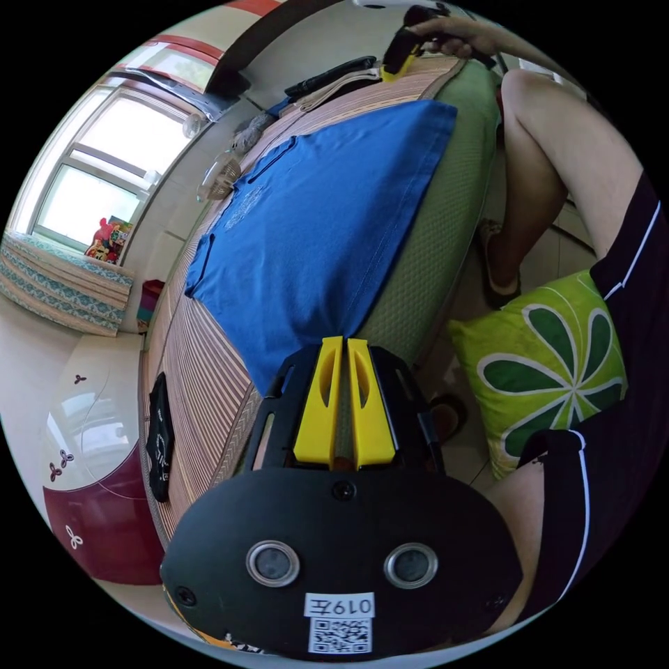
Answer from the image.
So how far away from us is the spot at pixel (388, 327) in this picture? 256 mm
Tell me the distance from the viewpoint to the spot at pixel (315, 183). 321 mm
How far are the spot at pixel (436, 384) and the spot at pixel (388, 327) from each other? 619 mm
